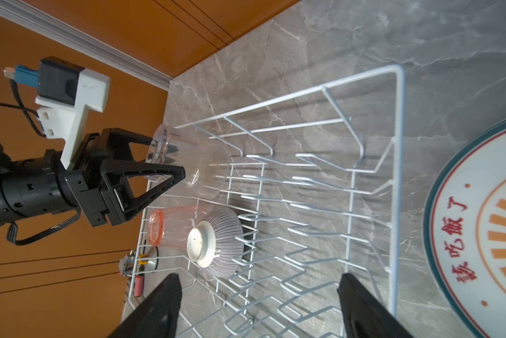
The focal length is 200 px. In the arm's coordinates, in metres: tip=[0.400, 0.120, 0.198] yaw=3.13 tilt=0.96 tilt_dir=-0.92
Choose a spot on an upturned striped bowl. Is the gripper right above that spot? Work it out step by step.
Upturned striped bowl: pixel (220, 241)
Going straight down, the gripper lands at: (365, 245)
Offset right in the image ≈ -0.196 m
Offset up in the image ≈ -0.001 m
Image right, in the arm's axes = (cos(yaw), sin(yaw)) = (cos(3.13), sin(3.13)) = (-1.000, 0.012)
Image up, in the arm's axes = (-sin(yaw), cos(yaw)) = (-0.012, -1.000)
Move = offset right · image right + offset up · image up = -0.196 · (-1.000, 0.012) + (-0.001) · (-0.012, -1.000) = (0.196, -0.001) m
New position = tip + move = (0.400, 0.120) + (0.196, -0.001) = (0.596, 0.119) m
Length of the move = √(0.196² + (-0.001)²) = 0.196 m
Lined up (within 0.02 m)? 0.196 ≥ 0.02, so no
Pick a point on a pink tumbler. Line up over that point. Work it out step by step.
Pink tumbler: pixel (170, 224)
Going straight down, the gripper lands at: (365, 245)
Offset right in the image ≈ -0.303 m
Offset up in the image ≈ 0.022 m
Image right, in the arm's axes = (cos(yaw), sin(yaw)) = (cos(3.13), sin(3.13)) = (-1.000, 0.012)
Image up, in the arm's axes = (-sin(yaw), cos(yaw)) = (-0.012, -1.000)
Move = offset right · image right + offset up · image up = -0.303 · (-1.000, 0.012) + 0.022 · (-0.012, -1.000) = (0.303, -0.026) m
New position = tip + move = (0.400, 0.120) + (0.303, -0.026) = (0.703, 0.094) m
Length of the move = √(0.303² + (-0.026)²) = 0.304 m
Already lined up (within 0.02 m)? 0.304 ≥ 0.02, so no
